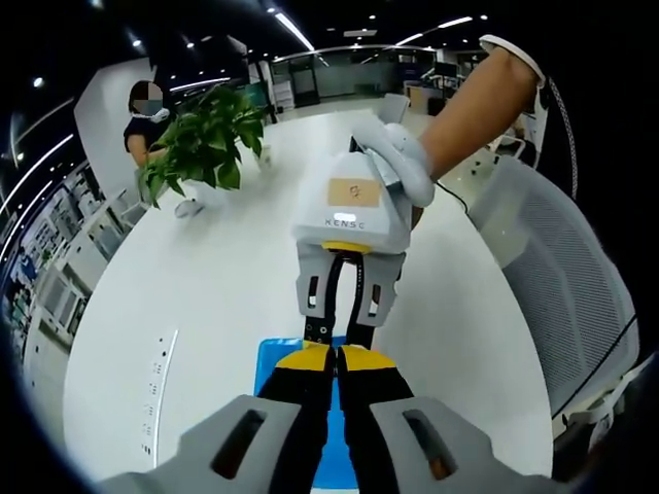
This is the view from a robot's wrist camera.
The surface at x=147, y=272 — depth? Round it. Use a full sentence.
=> The distance between the lens and the surface at x=147, y=272 is 42 centimeters.
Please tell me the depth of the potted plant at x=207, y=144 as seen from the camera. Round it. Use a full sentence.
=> Looking through the camera, the potted plant at x=207, y=144 is about 38 centimeters away.
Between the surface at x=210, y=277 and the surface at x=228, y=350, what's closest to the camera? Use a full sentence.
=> In this photo, of the surface at x=210, y=277 and the surface at x=228, y=350, the one closer to the camera is the surface at x=228, y=350.
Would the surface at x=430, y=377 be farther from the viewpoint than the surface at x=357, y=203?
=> yes
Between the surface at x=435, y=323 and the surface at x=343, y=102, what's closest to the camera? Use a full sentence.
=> Of the surface at x=435, y=323 and the surface at x=343, y=102, the camera is closer to the surface at x=435, y=323.
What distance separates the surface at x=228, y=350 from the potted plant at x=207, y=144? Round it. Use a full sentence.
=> The distance separating the surface at x=228, y=350 and the potted plant at x=207, y=144 is roughly 41 centimeters.
